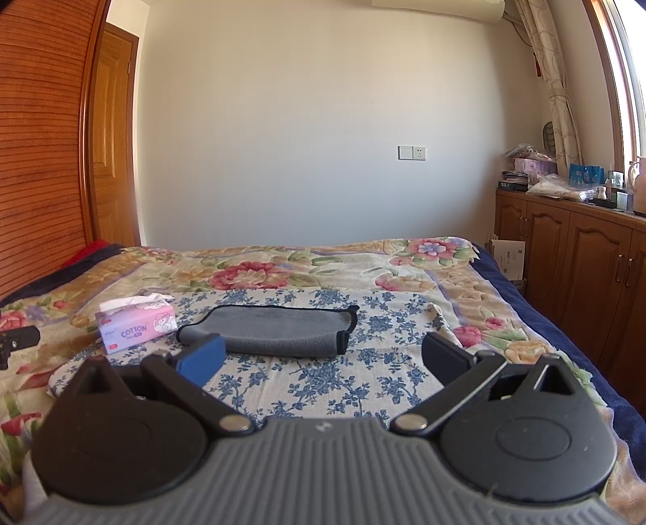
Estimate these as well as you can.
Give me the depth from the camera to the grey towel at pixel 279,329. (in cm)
51.5 centimeters

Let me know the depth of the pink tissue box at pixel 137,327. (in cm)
45.1 centimeters

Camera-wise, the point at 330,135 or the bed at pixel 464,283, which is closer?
the bed at pixel 464,283

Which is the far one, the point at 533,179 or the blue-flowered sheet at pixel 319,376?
the point at 533,179

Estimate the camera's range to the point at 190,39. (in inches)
59.1 inches

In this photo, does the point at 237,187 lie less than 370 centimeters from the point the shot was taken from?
yes

